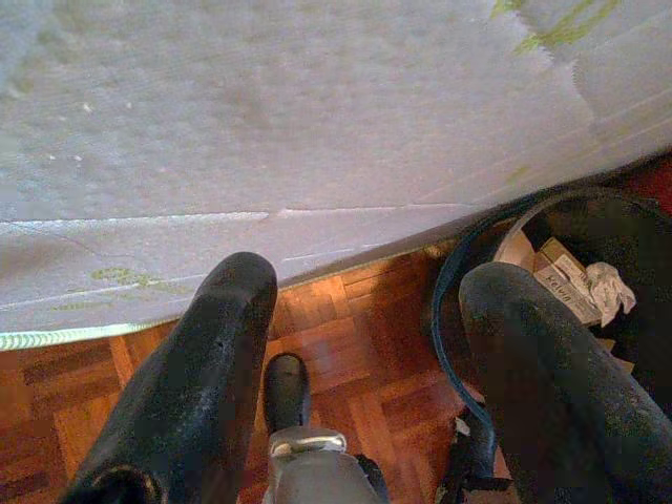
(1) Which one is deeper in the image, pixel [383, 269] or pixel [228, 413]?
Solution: pixel [383, 269]
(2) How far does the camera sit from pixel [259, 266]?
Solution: 107 mm
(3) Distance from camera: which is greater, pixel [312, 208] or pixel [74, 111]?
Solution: pixel [312, 208]
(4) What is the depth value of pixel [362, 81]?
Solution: 104 mm
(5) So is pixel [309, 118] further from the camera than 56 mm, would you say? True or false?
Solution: true
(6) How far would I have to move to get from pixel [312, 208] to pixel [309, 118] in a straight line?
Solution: 100 mm
